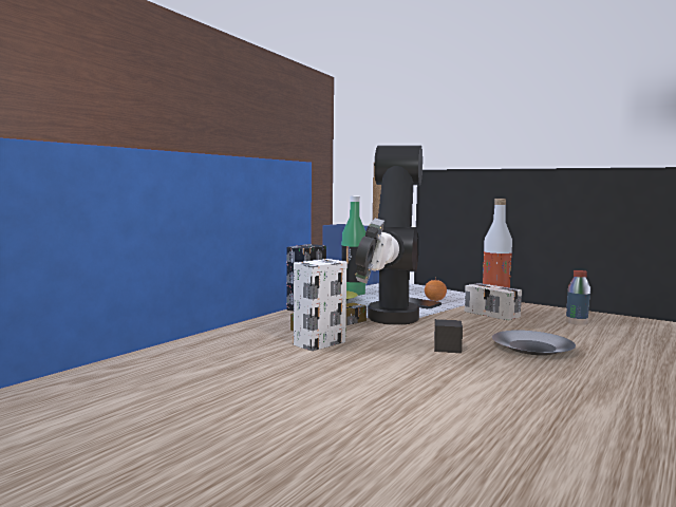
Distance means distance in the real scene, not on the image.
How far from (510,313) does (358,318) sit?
0.39m

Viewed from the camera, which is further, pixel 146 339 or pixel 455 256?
pixel 455 256

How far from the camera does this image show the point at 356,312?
1.29m

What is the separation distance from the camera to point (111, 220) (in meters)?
1.31

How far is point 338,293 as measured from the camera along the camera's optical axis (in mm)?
1102

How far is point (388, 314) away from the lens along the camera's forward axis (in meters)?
1.28

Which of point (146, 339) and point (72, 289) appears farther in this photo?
point (146, 339)

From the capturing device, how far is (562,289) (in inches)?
70.14

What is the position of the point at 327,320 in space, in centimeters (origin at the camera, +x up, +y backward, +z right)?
(-13.7, -108.8, -2.0)

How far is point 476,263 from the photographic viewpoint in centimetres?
194.0

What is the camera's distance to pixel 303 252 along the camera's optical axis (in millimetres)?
1370

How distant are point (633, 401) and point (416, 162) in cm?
68.0

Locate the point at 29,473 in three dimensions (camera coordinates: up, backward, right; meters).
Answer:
(-0.249, -0.602, -0.349)

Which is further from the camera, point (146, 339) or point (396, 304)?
point (146, 339)

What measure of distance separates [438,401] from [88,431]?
1.640 feet

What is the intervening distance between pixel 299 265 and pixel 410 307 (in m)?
0.36

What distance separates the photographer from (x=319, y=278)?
106.0 cm

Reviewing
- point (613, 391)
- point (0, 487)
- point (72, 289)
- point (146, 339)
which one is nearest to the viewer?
point (0, 487)

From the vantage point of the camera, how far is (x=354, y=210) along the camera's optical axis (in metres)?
1.62

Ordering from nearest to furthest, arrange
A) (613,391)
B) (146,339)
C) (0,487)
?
1. (0,487)
2. (613,391)
3. (146,339)

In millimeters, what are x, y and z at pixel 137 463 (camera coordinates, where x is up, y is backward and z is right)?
(-247, -628, -236)

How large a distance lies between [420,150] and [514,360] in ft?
1.81

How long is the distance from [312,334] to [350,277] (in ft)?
1.89
